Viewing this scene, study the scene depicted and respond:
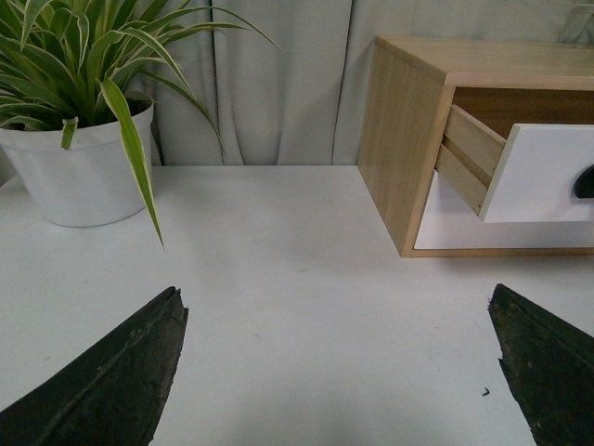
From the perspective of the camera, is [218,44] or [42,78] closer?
[42,78]

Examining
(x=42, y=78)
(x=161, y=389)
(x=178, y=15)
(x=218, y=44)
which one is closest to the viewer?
(x=161, y=389)

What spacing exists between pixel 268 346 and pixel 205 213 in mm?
246

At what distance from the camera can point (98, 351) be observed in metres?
0.072

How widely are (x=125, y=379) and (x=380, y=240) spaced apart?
0.419 meters

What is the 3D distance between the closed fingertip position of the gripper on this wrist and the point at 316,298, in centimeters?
27.9

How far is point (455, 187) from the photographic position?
13.15 inches

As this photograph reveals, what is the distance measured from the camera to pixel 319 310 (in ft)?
1.189

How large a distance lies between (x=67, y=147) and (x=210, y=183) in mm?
262

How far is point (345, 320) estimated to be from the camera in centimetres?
35.3

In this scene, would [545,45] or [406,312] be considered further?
[545,45]

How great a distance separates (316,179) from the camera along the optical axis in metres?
0.608

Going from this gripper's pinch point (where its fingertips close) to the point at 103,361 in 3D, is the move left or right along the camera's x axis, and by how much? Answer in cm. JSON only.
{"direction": "left", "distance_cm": 4.7}

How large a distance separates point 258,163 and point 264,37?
204 millimetres

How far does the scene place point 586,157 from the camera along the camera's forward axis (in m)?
0.265

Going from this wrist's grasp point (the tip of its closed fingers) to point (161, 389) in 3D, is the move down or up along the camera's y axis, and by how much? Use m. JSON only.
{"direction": "down", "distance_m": 0.019}

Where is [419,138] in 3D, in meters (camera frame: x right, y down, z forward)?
(0.125, -0.091, 0.374)

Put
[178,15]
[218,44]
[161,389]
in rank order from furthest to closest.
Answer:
[218,44], [178,15], [161,389]

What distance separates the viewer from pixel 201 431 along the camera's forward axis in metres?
0.259

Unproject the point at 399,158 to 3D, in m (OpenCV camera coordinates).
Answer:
(0.120, -0.082, 0.432)

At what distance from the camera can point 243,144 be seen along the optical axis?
23.75 inches

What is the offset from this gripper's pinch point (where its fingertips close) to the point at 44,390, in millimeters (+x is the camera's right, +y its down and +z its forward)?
(-54, 9, -39)

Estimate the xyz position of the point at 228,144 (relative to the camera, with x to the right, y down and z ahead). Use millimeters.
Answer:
(-109, -135, 598)

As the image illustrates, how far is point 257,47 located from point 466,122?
323mm

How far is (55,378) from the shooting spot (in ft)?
0.215

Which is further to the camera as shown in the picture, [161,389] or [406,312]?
[406,312]

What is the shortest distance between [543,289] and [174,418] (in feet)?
1.257
